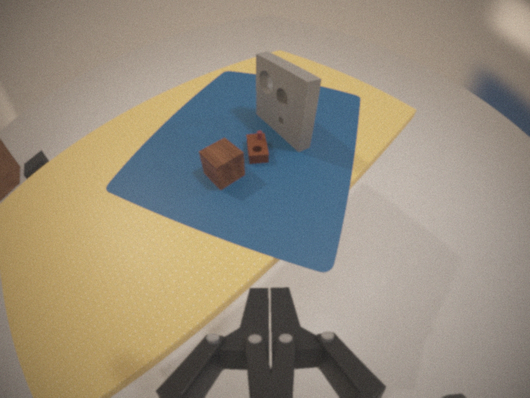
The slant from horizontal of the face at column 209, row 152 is 0 deg.
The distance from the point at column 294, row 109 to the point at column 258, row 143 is 8.9 centimetres.
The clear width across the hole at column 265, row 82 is 4.9 centimetres.
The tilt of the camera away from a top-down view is 37 deg.
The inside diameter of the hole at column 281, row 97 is 3.5 centimetres.
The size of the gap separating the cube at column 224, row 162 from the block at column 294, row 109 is 11.5 centimetres.
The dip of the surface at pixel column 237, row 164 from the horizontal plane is 90 deg.
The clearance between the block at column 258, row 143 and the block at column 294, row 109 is 3.7 centimetres.
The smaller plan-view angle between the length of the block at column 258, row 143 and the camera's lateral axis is 83 deg.
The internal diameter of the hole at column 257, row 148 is 1.7 centimetres.
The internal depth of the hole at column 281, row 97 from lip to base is 1.3 centimetres.
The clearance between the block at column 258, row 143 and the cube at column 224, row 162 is 2.2 centimetres.
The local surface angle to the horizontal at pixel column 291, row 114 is 90 deg.
